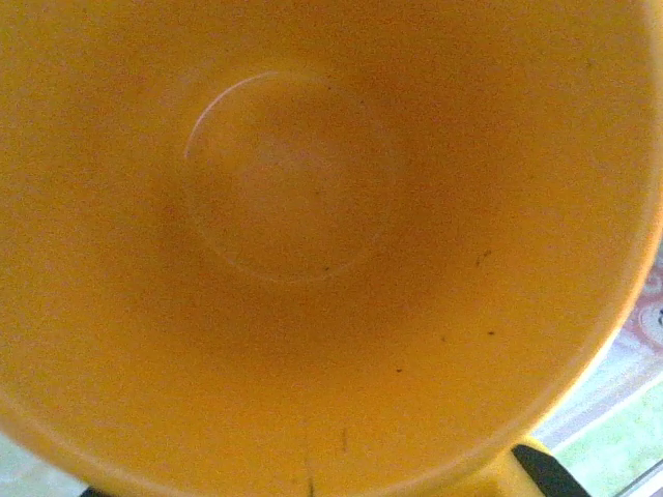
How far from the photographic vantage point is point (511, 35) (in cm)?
6.5

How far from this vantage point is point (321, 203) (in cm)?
13.6

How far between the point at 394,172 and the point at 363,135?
0.053 feet

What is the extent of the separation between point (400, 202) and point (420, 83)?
0.04 metres

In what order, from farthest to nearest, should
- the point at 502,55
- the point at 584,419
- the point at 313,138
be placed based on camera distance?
the point at 584,419 > the point at 313,138 > the point at 502,55

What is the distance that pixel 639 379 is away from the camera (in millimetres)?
243

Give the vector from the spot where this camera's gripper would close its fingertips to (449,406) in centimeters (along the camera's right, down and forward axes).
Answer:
(1.6, -0.7, -3.8)

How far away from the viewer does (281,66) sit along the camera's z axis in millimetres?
124

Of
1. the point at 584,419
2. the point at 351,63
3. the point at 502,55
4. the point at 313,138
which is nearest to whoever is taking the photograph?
the point at 502,55

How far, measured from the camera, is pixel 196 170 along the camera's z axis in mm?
128

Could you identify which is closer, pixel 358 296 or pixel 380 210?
pixel 358 296

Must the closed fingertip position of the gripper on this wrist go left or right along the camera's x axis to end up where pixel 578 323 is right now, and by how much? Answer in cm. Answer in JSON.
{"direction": "right", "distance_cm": 2.9}

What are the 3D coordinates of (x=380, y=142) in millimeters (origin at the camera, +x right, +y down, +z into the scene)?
(16, -34, 131)

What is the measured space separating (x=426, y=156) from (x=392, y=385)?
0.210 ft

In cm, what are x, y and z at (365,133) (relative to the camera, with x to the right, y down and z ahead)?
(1.1, -3.7, 13.2)

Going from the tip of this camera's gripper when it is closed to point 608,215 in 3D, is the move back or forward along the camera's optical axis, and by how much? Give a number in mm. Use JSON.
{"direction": "back", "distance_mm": 44}

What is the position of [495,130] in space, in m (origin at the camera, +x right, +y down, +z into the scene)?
(0.032, -0.023, 0.078)

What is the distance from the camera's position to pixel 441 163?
0.333ft

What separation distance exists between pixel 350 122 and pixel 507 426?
106 mm

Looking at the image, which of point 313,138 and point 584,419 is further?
point 584,419

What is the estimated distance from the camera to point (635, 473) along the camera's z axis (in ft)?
0.82

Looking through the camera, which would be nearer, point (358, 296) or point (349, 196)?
point (358, 296)

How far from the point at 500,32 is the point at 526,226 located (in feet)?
0.10

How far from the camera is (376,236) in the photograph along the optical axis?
0.445ft

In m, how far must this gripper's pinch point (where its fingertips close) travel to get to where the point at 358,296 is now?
0.03

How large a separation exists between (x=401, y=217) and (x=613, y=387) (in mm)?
210

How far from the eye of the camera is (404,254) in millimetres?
113
